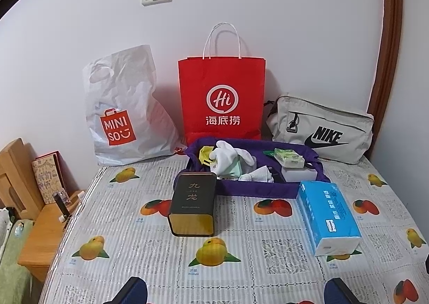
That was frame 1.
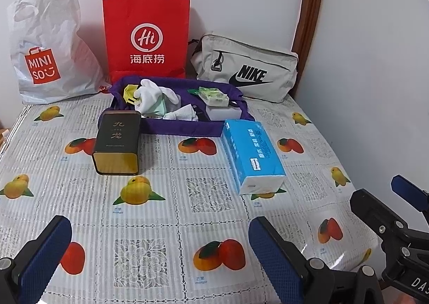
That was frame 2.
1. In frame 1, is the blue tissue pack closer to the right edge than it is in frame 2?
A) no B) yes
B
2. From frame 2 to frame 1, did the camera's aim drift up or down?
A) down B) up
B
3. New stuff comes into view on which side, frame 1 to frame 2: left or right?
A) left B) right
B
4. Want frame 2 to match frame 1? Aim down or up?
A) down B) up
B
